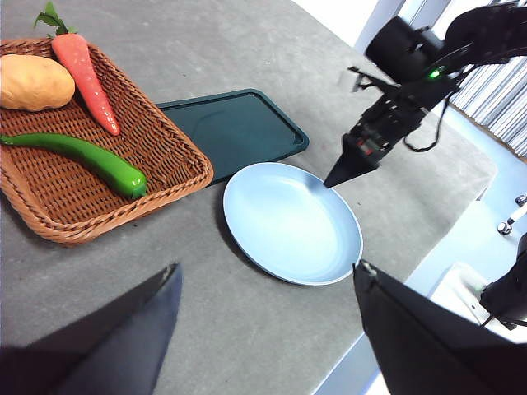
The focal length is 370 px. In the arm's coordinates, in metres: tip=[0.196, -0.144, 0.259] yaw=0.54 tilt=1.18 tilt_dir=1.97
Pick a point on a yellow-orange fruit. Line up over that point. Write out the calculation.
Yellow-orange fruit: pixel (34, 83)
Spot straight below the gripper: below the image
Gap right in the image ~ -0.222 m
Gap up in the image ~ 0.317 m
Image right, in the arm's axes = (cos(yaw), sin(yaw)) = (cos(0.54), sin(0.54)) = (0.858, 0.514)
Image up, in the arm's axes = (-sin(yaw), cos(yaw)) = (-0.514, 0.858)
Move = gap right * image right + gap up * image up = -0.222 * (0.858, 0.514) + 0.317 * (-0.514, 0.858) = (-0.353, 0.158) m
Goal = tip + move = (0.196, -0.144) + (-0.353, 0.158) = (-0.157, 0.014) m
Distance to move = sqrt((-0.353)**2 + 0.158**2) = 0.387 m
Already lined up (within 0.02 m)? 0.387 >= 0.02, so no
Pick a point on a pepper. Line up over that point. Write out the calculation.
Pepper: pixel (83, 155)
Spot straight below the gripper: below the image
Gap right in the image ~ -0.145 m
Gap up in the image ~ 0.248 m
Image right, in the arm's axes = (cos(yaw), sin(yaw)) = (cos(0.54), sin(0.54)) = (0.858, 0.514)
Image up, in the arm's axes = (-sin(yaw), cos(yaw)) = (-0.514, 0.858)
Move = gap right * image right + gap up * image up = -0.145 * (0.858, 0.514) + 0.248 * (-0.514, 0.858) = (-0.252, 0.138) m
Goal = tip + move = (0.196, -0.144) + (-0.252, 0.138) = (-0.056, -0.006) m
Distance to move = sqrt((-0.252)**2 + 0.138**2) = 0.287 m
Already lined up (within 0.02 m)? 0.287 >= 0.02, so no
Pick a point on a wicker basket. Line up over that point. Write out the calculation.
Wicker basket: pixel (169, 190)
Spot straight below the gripper: below the image
Gap right in the image ~ -0.048 m
Gap up in the image ~ 0.204 m
Image right, in the arm's axes = (cos(yaw), sin(yaw)) = (cos(0.54), sin(0.54)) = (0.858, 0.514)
Image up, in the arm's axes = (-sin(yaw), cos(yaw)) = (-0.514, 0.858)
Move = gap right * image right + gap up * image up = -0.048 * (0.858, 0.514) + 0.204 * (-0.514, 0.858) = (-0.146, 0.150) m
Goal = tip + move = (0.196, -0.144) + (-0.146, 0.150) = (0.050, 0.006) m
Distance to move = sqrt((-0.146)**2 + 0.150**2) = 0.209 m
Already lined up (within 0.02 m)? 0.209 >= 0.02, so no
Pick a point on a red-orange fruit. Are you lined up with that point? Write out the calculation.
Red-orange fruit: pixel (86, 75)
Spot straight below the gripper: below the image
Gap right in the image ~ -0.181 m
Gap up in the image ~ 0.367 m
Image right, in the arm's axes = (cos(yaw), sin(yaw)) = (cos(0.54), sin(0.54)) = (0.858, 0.514)
Image up, in the arm's axes = (-sin(yaw), cos(yaw)) = (-0.514, 0.858)
Move = gap right * image right + gap up * image up = -0.181 * (0.858, 0.514) + 0.367 * (-0.514, 0.858) = (-0.344, 0.222) m
Goal = tip + move = (0.196, -0.144) + (-0.344, 0.222) = (-0.148, 0.078) m
Distance to move = sqrt((-0.344)**2 + 0.222**2) = 0.409 m
Lined up (within 0.02 m)? 0.409 >= 0.02, so no
